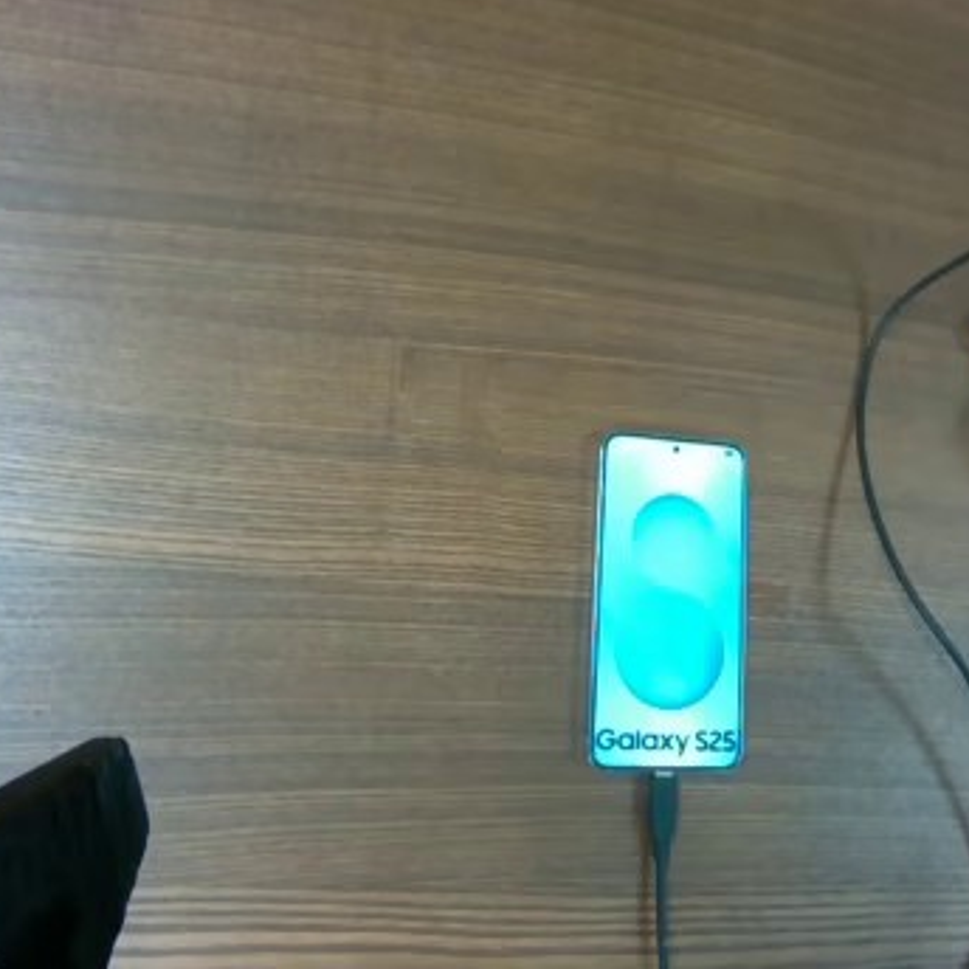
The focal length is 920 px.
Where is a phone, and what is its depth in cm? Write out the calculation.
Position in the image: (669, 592)
Endpoints: (666, 768), (670, 438)
Size in pixels = sqrt((670 - 666)^2 + (768 - 438)^2) = 330 px
Real size ≈ 14.5 cm
Distance from the camera = focal length * real size / size in pixels = 920 * 14.5 / 330 = 40.4 cm
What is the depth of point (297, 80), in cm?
40.7
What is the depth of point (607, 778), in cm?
39.4
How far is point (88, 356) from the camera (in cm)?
36.2
